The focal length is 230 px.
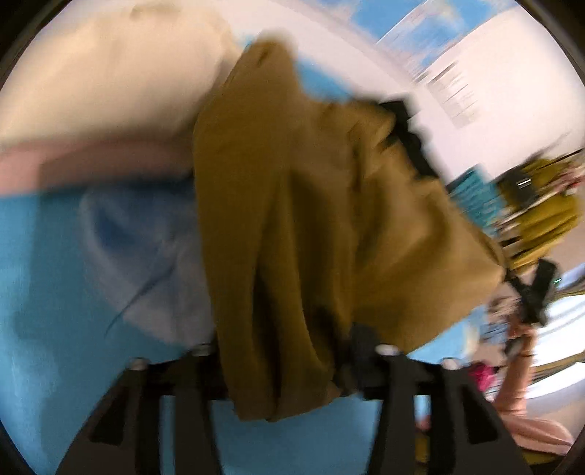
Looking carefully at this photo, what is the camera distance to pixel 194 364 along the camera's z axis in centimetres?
6.6

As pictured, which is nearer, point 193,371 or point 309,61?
point 193,371

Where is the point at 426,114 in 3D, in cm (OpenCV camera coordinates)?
(31.3, -31.8, 38.4)

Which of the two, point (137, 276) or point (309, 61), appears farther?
point (309, 61)

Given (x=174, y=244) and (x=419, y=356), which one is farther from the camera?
(x=419, y=356)

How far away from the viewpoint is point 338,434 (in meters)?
0.112

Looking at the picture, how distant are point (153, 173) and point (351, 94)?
1.219 feet

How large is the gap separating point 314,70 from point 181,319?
373 mm

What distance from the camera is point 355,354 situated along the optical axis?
7.4 centimetres

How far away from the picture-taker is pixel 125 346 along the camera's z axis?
0.080 m

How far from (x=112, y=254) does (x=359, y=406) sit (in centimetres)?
19.1

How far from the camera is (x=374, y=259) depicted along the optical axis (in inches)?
5.02

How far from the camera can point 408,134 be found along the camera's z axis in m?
0.309

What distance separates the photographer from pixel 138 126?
0.259ft

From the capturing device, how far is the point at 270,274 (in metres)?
0.072

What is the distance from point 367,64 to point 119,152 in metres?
0.391

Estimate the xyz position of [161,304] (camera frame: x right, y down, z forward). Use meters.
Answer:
(-0.069, 0.029, 0.100)
